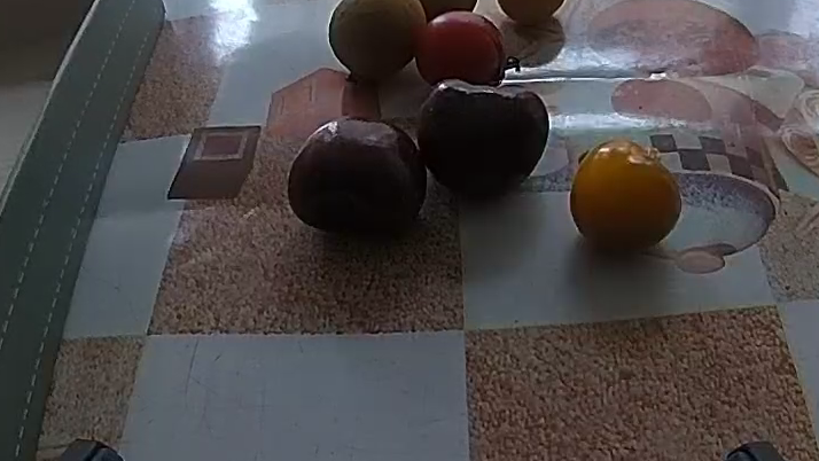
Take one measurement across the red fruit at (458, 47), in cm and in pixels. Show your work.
Physical span ≈ 2.1 cm
Endpoints: (419, 47), (504, 47)
Apparent span = 504 - 419 = 85 px
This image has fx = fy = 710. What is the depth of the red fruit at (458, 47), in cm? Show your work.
Distance = focal length · physical span / apparent span = 710 · 2.1 / 85 = 17.5 cm
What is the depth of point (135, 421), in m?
0.128
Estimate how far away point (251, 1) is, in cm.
22.6
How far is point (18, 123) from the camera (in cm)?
19.2
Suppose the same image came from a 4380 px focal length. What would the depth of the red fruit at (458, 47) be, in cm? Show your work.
Distance = focal length · physical span / apparent span = 4380 · 2.1 / 85 = 108.2 cm
